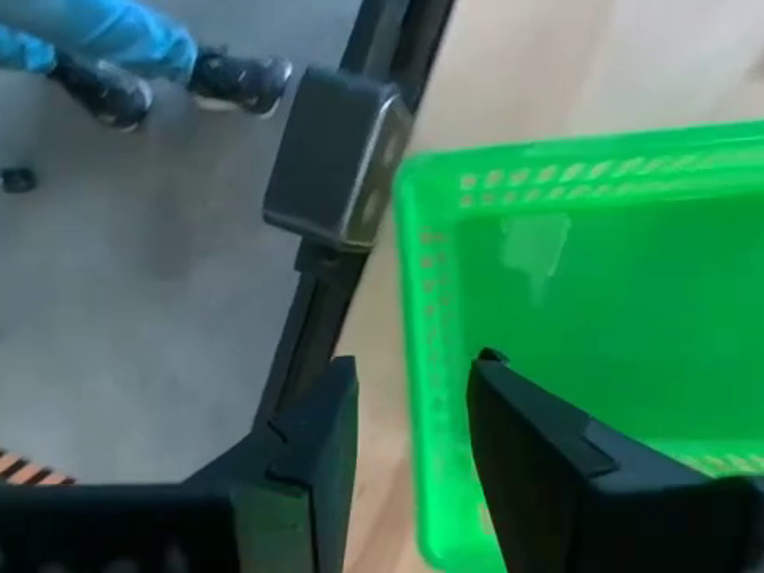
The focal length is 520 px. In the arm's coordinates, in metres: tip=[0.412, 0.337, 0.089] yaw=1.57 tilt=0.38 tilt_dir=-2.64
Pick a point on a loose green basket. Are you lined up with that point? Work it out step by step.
Loose green basket: pixel (643, 336)
Going straight down, the gripper lands at: (425, 356)
Error right in the picture ≈ 0.070 m
Error up in the picture ≈ -0.001 m
Picture right, in the arm's axes = (cos(yaw), sin(yaw)) = (cos(1.57), sin(1.57)) = (0.001, 1.000)
Picture up, in the arm's axes = (-sin(yaw), cos(yaw)) = (-1.000, 0.001)
Move = error right × picture right + error up × picture up = 0.070 × (0.001, 1.000) + (-0.001) × (-1.000, 0.001) = (0.001, 0.070) m
New position = tip + move = (0.412, 0.337) + (0.001, 0.070) = (0.413, 0.407) m
Distance to move = √(0.001² + 0.070²) = 0.070 m
Lined up (within 0.02 m)? 0.070 ≥ 0.02, so no
